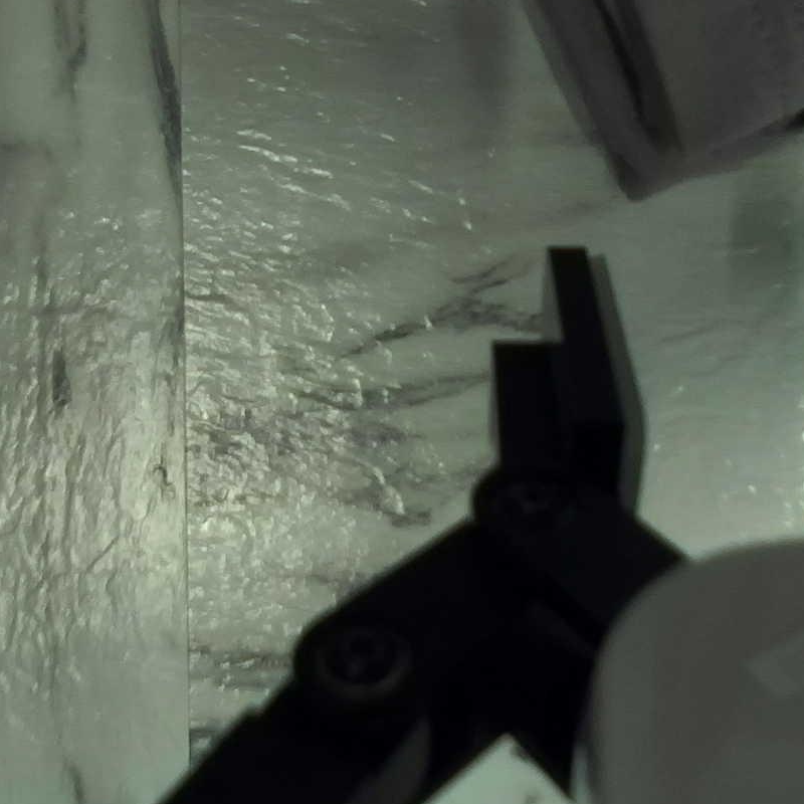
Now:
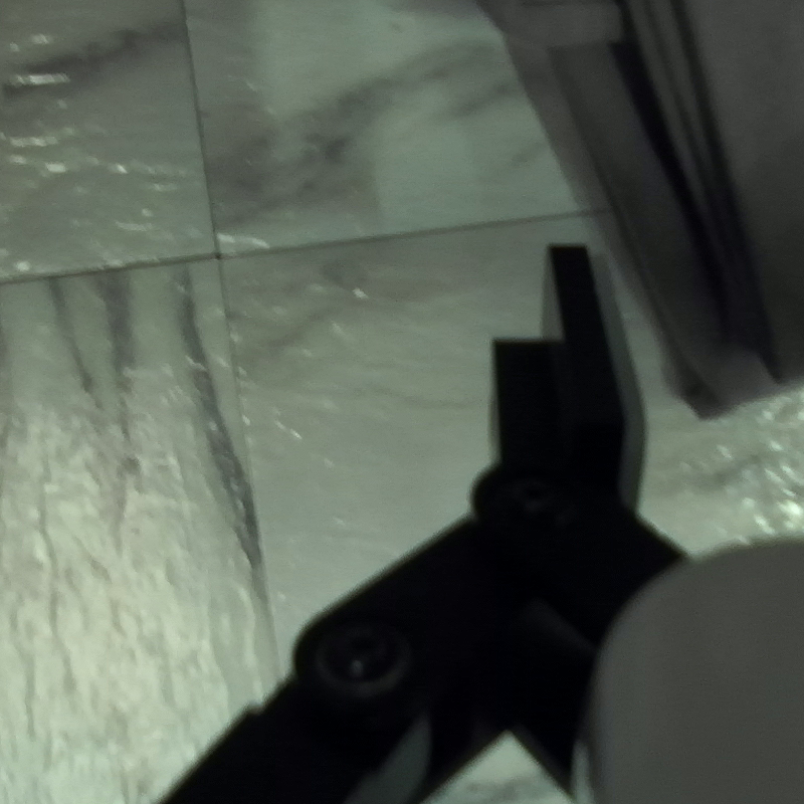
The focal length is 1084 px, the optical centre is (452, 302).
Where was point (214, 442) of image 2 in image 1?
[154, 47]
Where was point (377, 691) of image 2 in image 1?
on the gripper
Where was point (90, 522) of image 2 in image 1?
[44, 105]
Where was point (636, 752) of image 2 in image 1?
on the gripper
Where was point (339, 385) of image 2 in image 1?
[265, 8]
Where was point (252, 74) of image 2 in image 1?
out of view
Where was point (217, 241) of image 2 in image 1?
out of view
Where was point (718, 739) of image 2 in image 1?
on the gripper
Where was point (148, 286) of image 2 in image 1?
out of view
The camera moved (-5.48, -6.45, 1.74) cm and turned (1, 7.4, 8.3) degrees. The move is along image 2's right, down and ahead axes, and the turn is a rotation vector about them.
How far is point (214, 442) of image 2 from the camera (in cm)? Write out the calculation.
Same point in image 1: (154, 47)
Lens distortion: small
Corrected for the turn = (154, 47) rotated by (-1, -7.4, -8.3) degrees = (-36, 113)
Disparity in y = 113 - 442 = -329 px
Pixels from centre = 113 - 302 = -189 px
Depth = (focal length · move down - pixels from centre · move ahead) / disparity = (1084 · (-6.45) - (-189) · 1.74) / (-329) = (-6991.8 - (-328.86)) / (-329) = -6662.94 / (-329) = 20.3 cm
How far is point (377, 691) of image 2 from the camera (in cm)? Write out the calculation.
Same point in image 1: it moves with the camera, so can't triangulate
Depth by eye ≈ 8.9 cm
